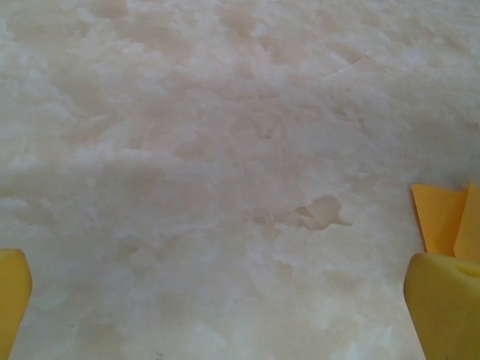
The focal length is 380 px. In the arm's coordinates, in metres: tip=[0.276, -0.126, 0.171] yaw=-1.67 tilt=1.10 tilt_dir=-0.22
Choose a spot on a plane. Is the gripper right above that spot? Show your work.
Plane: pixel (449, 217)
Where the gripper would land: (153, 347)
Gap right in the picture ≈ 0.232 m
Gap up in the picture ≈ 0.100 m
Picture right, in the arm's axes = (cos(yaw), sin(yaw)) = (cos(-1.67), sin(-1.67)) = (-0.099, -0.995)
Picture up, in the arm's axes = (-sin(yaw), cos(yaw)) = (0.995, -0.099)
Move = gap right · picture right + gap up · picture up = 0.232 · (-0.099, -0.995) + 0.100 · (0.995, -0.099) = (0.077, -0.241) m
New position = tip + move = (0.276, -0.126) + (0.077, -0.241) = (0.353, -0.367) m
Length of the move = √(0.077² + (-0.241)²) = 0.253 m
Lined up (within 0.02 m)? 0.253 ≥ 0.02, so no
